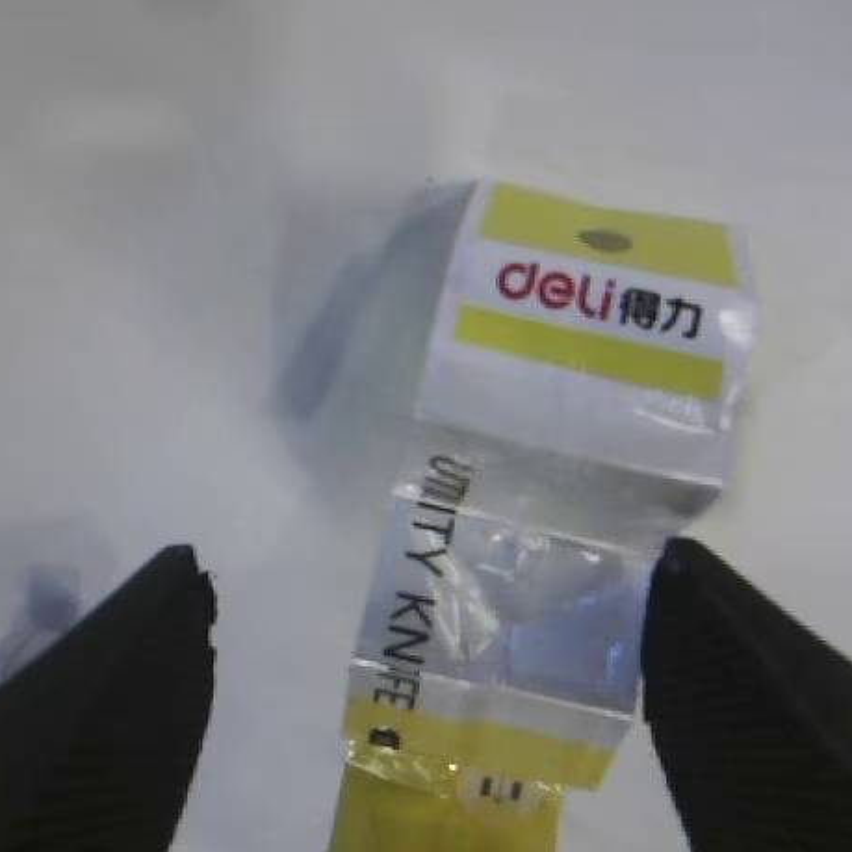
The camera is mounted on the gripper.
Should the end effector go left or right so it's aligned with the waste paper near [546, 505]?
right
